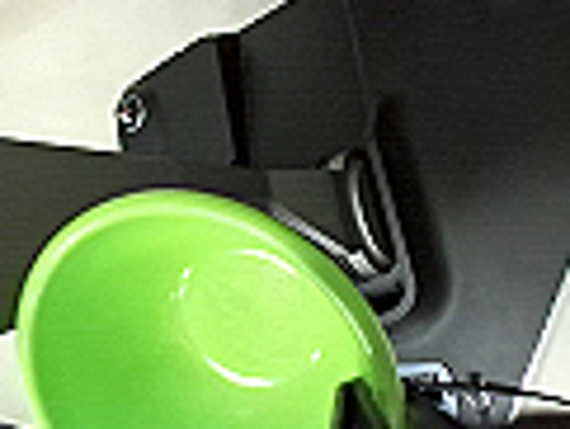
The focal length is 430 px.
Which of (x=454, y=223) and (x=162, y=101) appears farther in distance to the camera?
(x=162, y=101)

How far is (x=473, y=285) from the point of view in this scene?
37.7 cm

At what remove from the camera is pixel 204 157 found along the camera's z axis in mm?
583

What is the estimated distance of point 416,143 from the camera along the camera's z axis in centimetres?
40.8

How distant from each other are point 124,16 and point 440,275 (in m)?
1.023

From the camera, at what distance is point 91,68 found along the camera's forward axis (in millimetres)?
1149

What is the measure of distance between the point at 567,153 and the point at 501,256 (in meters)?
0.103

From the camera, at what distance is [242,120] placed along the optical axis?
1.907 feet

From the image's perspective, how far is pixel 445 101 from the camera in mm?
398

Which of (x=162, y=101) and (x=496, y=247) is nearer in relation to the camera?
(x=496, y=247)

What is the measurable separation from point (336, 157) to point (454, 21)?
179 mm

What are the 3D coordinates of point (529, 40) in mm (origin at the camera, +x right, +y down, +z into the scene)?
(218, -156, 366)

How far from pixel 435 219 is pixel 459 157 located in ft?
0.201

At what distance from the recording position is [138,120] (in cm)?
64.7

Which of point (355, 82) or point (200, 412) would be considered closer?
point (200, 412)

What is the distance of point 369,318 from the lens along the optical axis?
0.131 metres

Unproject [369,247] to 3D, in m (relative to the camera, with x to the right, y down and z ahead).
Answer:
(0.072, 0.028, 0.358)

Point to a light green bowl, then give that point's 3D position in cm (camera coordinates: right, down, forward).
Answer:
(209, 313), at (-3.2, 4.2, 18.3)
